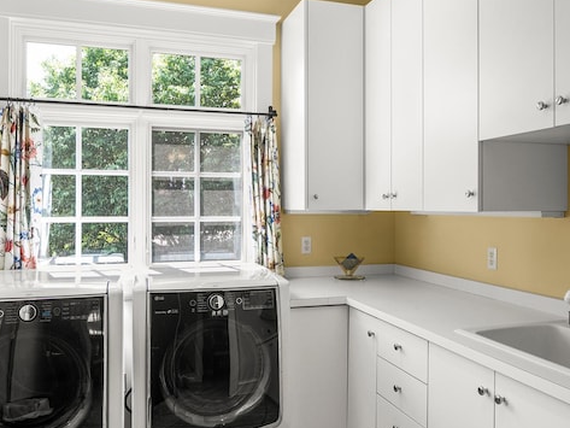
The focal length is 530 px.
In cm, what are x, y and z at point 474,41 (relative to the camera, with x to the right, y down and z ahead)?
(75, -68, 212)

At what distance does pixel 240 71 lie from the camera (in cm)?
339

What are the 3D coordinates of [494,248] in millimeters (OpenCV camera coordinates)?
(1039, 173, 2616)

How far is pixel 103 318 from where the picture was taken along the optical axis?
2.24 m

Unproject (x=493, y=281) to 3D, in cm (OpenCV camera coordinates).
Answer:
(104, 34, 263)

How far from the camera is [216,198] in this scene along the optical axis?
10.9 feet

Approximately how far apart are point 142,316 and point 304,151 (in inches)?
50.2

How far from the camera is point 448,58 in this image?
228 cm

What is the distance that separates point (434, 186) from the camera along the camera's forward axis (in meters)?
2.38

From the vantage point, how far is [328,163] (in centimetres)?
304

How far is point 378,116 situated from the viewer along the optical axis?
293 cm

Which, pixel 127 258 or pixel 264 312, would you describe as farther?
pixel 127 258

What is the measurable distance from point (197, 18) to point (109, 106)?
736 mm

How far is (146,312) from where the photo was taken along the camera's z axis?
2.31m

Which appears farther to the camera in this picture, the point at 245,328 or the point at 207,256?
the point at 207,256

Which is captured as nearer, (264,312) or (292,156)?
(264,312)

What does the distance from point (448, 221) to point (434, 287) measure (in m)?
0.38

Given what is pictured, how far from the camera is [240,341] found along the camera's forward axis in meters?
2.40

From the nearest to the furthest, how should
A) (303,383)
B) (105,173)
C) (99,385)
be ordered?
(99,385), (303,383), (105,173)

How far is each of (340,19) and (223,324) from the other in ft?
6.04

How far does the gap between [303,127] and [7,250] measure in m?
1.69

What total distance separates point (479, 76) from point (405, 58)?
24.8 inches

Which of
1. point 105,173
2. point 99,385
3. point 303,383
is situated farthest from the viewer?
point 105,173
